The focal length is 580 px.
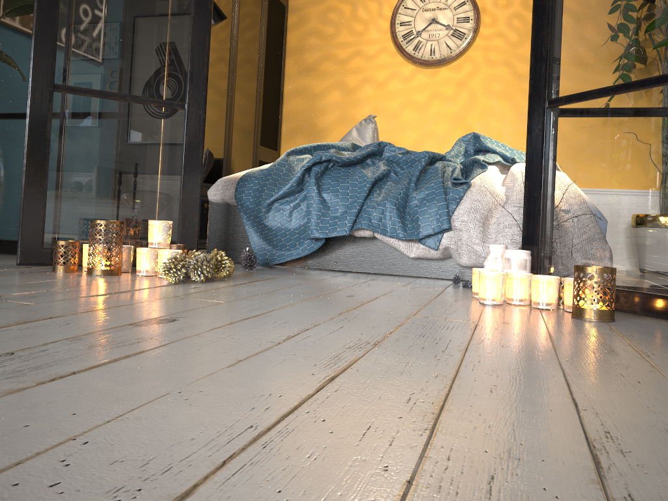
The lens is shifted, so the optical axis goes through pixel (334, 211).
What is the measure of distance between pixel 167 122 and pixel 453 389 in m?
1.82

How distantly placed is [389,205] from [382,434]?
6.40ft

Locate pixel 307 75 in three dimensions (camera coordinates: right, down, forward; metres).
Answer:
(-0.23, -1.19, 5.09)

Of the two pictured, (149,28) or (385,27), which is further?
(385,27)

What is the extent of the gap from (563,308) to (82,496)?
1.56 metres

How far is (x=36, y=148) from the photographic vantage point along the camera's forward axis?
81.3 inches

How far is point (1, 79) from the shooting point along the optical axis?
269 centimetres

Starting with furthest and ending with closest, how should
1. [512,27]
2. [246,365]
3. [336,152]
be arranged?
[512,27] → [336,152] → [246,365]

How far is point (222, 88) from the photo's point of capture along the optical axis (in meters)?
4.07

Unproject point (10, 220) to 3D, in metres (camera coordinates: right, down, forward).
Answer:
(-1.48, 0.04, 2.64)

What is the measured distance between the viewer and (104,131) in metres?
2.18

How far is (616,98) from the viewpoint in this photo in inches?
67.1

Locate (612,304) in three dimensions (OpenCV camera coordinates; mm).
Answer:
(744, 251, 1540)

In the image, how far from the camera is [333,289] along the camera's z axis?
6.27 ft

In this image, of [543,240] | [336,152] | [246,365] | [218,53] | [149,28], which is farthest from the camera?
[218,53]

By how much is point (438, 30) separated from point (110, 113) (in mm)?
3240

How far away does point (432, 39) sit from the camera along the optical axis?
4733 millimetres

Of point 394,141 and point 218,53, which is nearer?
point 218,53

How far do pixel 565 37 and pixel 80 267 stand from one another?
1.93 m

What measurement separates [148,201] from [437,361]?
63.7 inches

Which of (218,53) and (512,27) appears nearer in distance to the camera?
(218,53)

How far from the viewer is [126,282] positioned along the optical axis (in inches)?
70.3

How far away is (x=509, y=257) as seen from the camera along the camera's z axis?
72.5 inches
